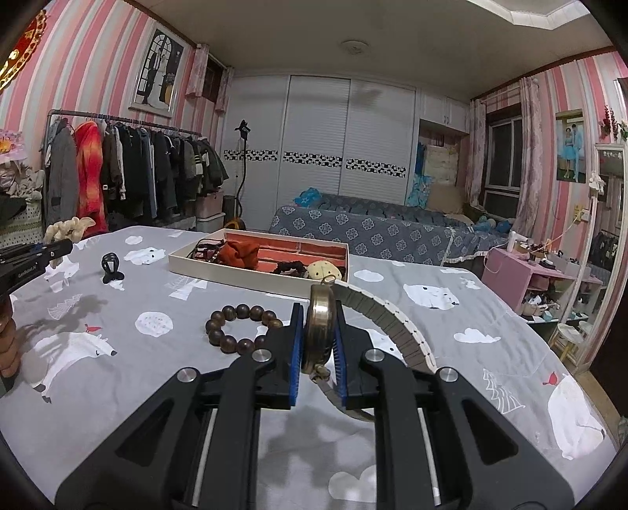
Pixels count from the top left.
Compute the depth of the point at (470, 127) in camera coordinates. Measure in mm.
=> 2796 millimeters
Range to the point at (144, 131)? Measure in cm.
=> 141.2 centimeters
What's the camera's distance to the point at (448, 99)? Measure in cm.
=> 283.0 centimeters
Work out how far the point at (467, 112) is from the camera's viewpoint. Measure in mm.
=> 2827 millimeters
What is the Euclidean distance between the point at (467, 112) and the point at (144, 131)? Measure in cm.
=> 424.2 centimeters
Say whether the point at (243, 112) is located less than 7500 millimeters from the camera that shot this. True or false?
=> true
